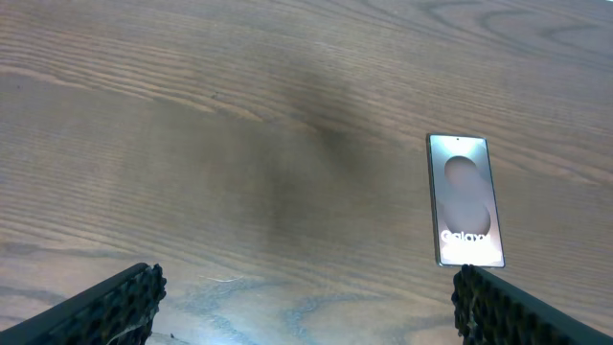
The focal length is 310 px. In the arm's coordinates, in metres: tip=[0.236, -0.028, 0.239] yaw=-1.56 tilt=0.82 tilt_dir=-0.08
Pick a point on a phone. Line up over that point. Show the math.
Phone: at (463, 196)
Where the gripper would land: (282, 288)
Error right in the image ≈ 0.216 m
Error up in the image ≈ 0.108 m
Image right, in the arm's axes = (cos(yaw), sin(yaw)) = (cos(-1.56), sin(-1.56)) = (0.011, -1.000)
Image up, in the arm's axes = (-sin(yaw), cos(yaw)) = (1.000, 0.011)
Move = error right × image right + error up × image up = 0.216 × (0.011, -1.000) + 0.108 × (1.000, 0.011) = (0.110, -0.215) m
Target = tip + move = (0.236, -0.028) + (0.110, -0.215) = (0.346, -0.243) m
Distance to move = √(0.110² + (-0.215)²) = 0.242 m
Lined up to begin with (within 0.02 m)? 0.242 ≥ 0.02, so no
